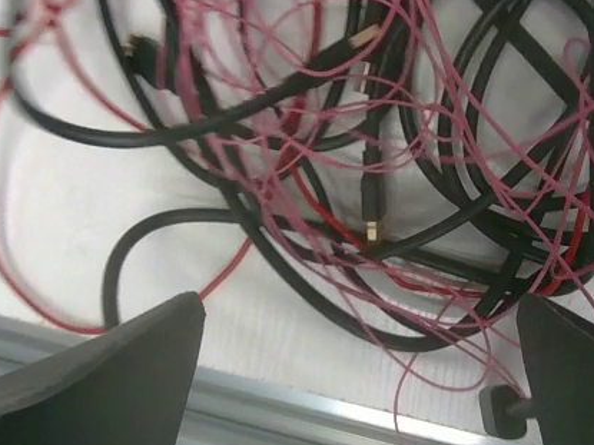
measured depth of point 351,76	9.0 inches
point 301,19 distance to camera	9.4 inches
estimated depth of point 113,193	11.1 inches
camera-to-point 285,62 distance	9.6 inches
